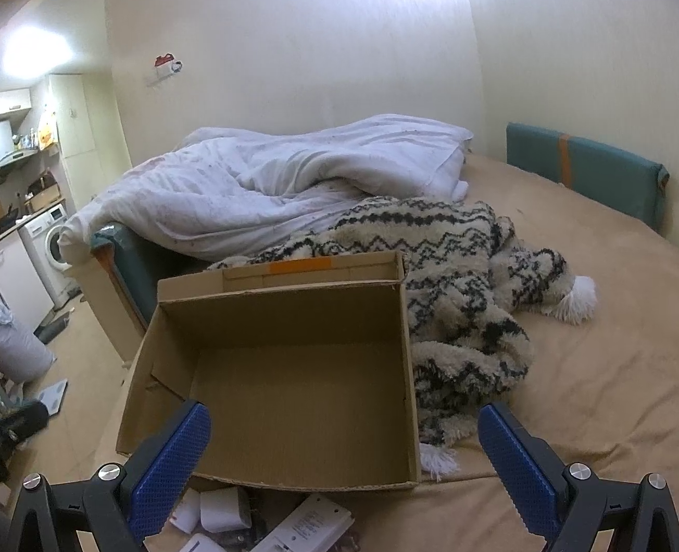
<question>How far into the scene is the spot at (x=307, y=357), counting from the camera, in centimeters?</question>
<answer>38 centimeters.</answer>
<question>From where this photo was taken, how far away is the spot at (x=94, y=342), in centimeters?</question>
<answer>144 centimeters.</answer>
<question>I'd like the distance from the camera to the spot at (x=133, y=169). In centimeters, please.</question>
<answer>88 centimeters.</answer>
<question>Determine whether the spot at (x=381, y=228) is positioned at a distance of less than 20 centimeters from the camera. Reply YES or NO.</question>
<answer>NO.</answer>
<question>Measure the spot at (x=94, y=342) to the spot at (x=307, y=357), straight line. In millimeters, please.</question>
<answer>1762 millimeters.</answer>
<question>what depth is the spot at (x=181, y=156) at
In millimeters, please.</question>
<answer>914 millimeters.</answer>
